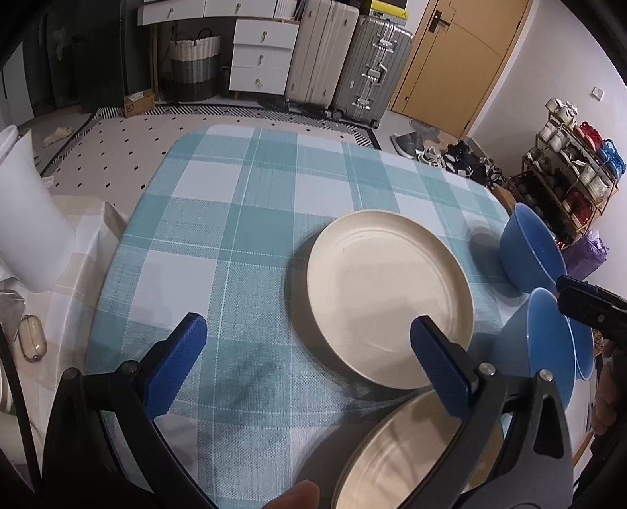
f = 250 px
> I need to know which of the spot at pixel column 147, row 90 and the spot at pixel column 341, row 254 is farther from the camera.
spot at pixel column 147, row 90
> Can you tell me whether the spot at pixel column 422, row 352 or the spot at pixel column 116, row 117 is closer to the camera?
spot at pixel column 422, row 352
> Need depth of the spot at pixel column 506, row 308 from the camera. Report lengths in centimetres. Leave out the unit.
27.6
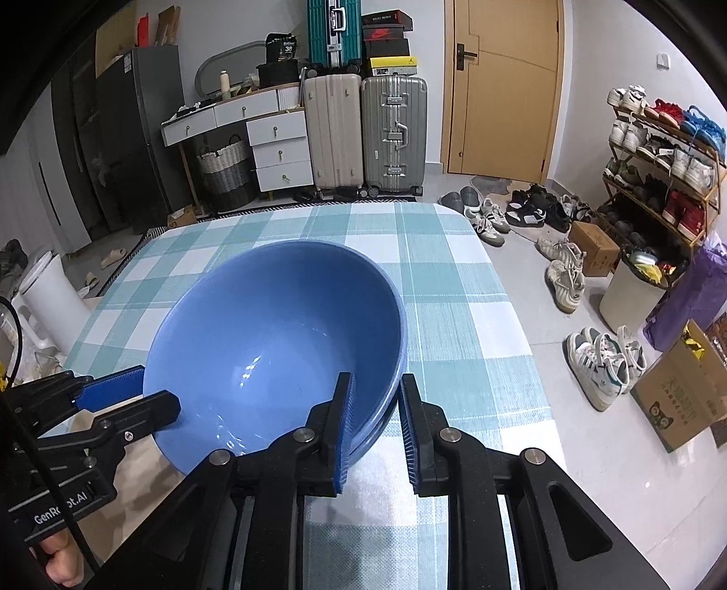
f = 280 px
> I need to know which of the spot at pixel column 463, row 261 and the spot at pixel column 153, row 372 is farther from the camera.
spot at pixel column 463, row 261
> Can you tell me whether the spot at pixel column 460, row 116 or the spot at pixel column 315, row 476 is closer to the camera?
spot at pixel column 315, row 476
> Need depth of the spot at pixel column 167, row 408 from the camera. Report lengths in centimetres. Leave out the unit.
11.6
